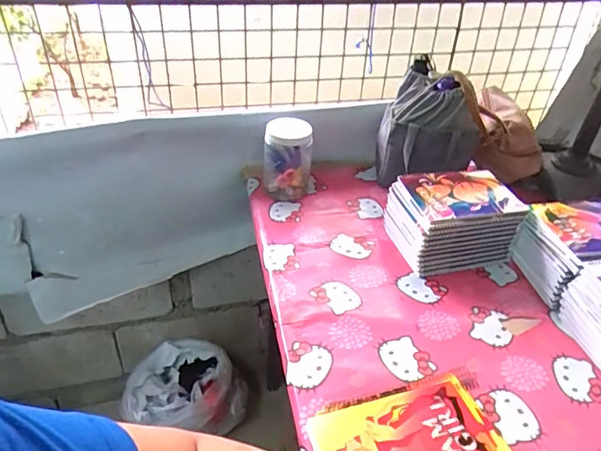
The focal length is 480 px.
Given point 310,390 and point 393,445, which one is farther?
point 310,390

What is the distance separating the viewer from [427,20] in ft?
3.568

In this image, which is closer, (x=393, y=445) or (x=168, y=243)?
(x=393, y=445)

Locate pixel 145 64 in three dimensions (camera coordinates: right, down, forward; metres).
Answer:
(-0.329, -0.343, 1.011)

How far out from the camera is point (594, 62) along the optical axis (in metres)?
1.192

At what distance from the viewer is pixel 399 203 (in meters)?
0.933

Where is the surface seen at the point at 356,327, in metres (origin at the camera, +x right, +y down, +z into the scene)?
(0.090, 0.164, 0.767)

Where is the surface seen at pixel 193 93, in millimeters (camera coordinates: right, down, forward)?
(-228, -283, 1017)

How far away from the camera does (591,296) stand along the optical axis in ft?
2.390

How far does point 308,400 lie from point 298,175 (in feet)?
1.652

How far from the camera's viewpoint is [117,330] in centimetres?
125.6

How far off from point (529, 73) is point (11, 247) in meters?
1.277

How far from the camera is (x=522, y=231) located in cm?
87.7

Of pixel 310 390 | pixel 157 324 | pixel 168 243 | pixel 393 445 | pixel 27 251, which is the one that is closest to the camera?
pixel 393 445

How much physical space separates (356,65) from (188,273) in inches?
25.97

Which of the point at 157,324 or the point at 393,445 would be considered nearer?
the point at 393,445

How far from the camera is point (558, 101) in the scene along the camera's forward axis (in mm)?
1243

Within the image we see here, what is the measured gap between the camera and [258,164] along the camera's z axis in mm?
1140

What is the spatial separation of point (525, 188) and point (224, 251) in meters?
0.758

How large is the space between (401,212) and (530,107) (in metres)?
0.634

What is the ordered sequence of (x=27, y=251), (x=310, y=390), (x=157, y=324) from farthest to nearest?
(x=157, y=324)
(x=27, y=251)
(x=310, y=390)

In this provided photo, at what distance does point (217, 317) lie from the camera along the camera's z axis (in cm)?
132.6

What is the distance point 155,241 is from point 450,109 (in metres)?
0.732
